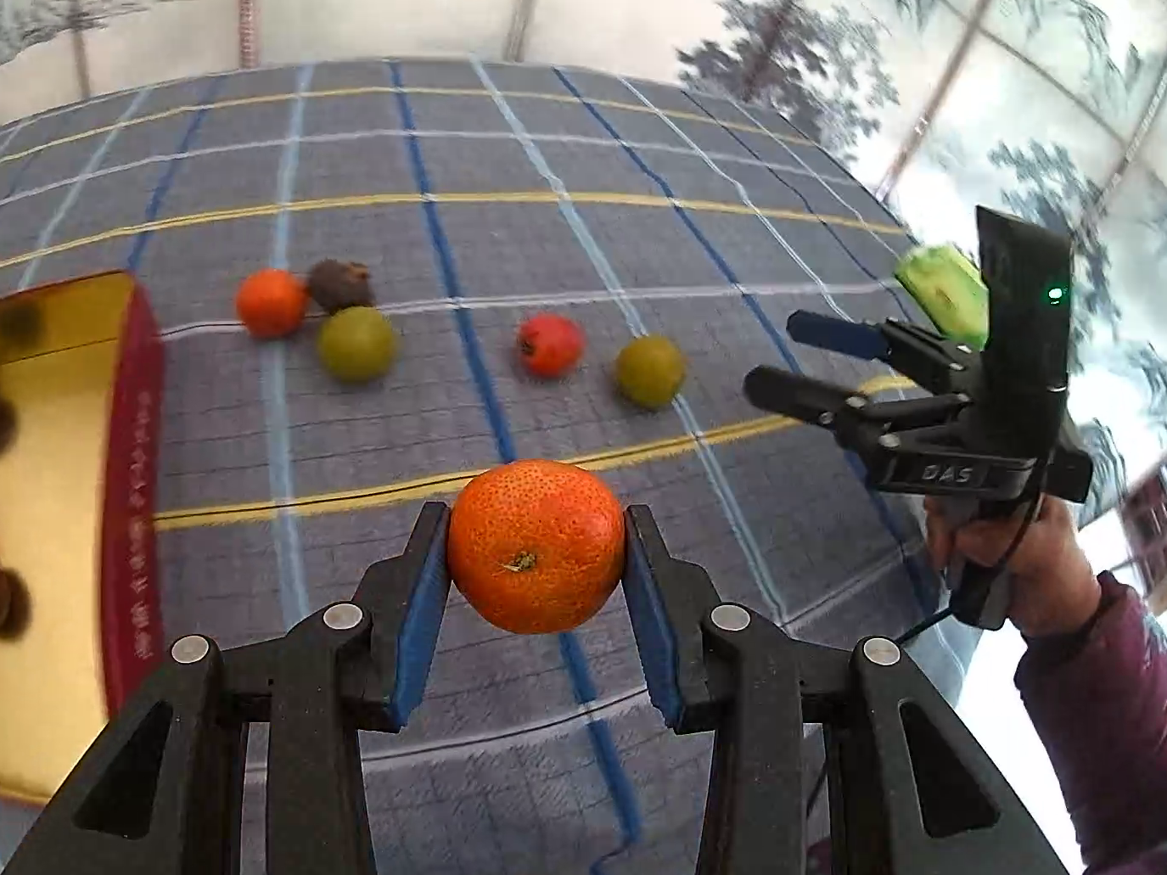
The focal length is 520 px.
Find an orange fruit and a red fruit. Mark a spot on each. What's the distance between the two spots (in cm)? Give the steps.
Orange fruit: pixel (538, 532), depth ≈ 10.0 cm
Red fruit: pixel (547, 340), depth ≈ 25.2 cm
Offset across the image ≈ 5.0 cm
Depth offset = 25.2 - 10.0 = 15.2 cm
Straight-line distance = √(offset across the image² + depth offset²) = √(5.0² + 15.2²) = 16.0 cm
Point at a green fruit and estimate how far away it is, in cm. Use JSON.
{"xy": [354, 340], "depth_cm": 22.2}
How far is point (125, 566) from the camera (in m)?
0.134
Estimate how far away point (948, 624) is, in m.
0.218
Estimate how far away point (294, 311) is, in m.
0.234
